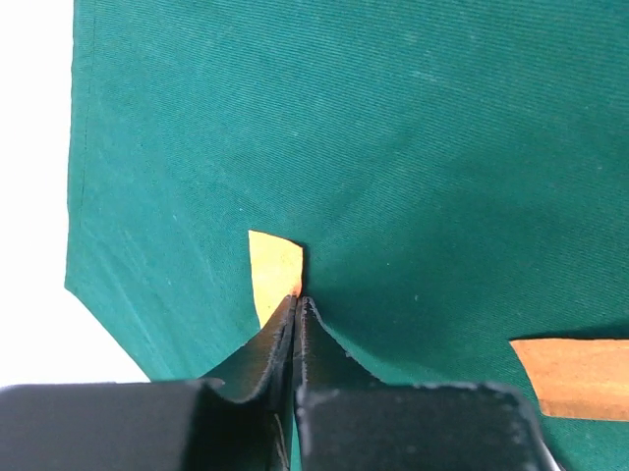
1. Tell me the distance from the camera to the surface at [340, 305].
13.7 cm
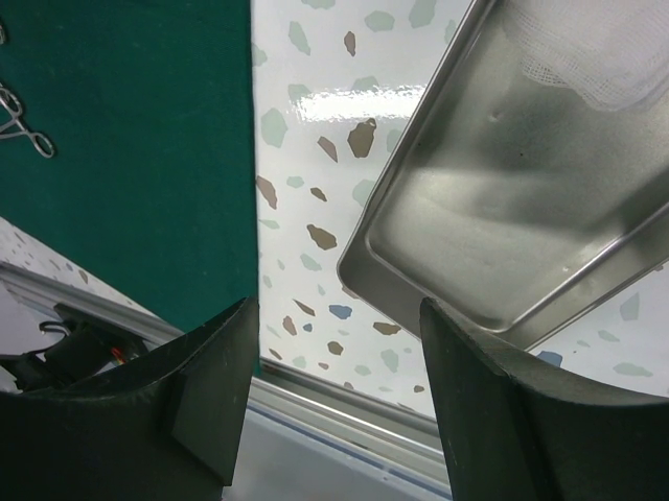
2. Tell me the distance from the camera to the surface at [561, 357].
19.8 cm
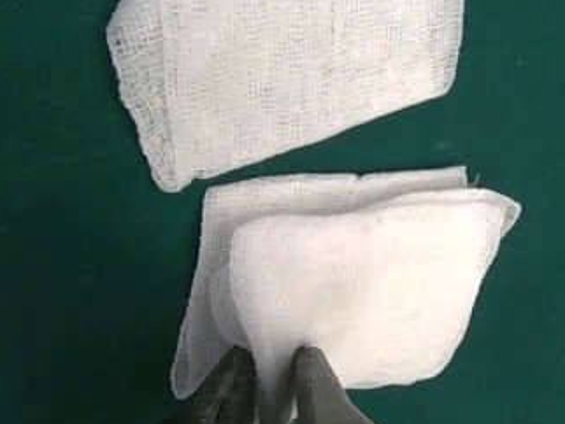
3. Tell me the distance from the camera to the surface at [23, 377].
12.9 cm
